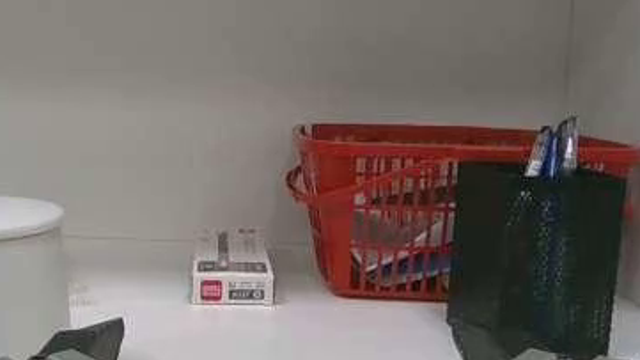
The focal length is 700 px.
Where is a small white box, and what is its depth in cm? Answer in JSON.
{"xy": [231, 270], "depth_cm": 49.1}
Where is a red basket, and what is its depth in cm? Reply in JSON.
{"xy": [373, 185], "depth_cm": 46.9}
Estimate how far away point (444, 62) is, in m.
0.64
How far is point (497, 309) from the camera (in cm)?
39.3
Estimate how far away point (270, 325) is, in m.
0.45
